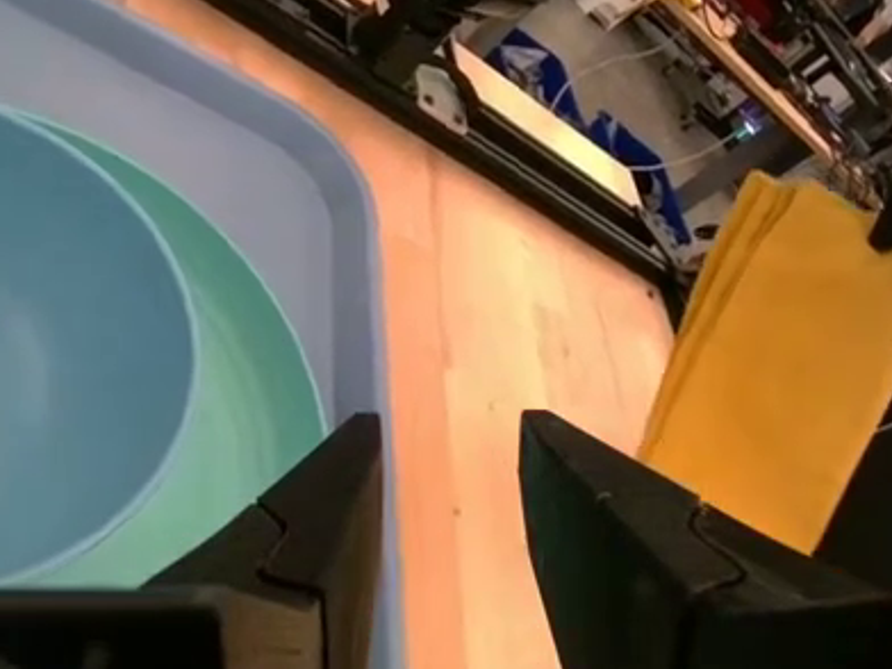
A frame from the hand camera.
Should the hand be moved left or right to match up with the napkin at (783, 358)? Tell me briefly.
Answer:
Confirmed: right.
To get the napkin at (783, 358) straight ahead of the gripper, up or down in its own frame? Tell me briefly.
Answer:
Shift down.
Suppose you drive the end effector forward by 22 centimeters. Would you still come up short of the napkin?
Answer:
yes
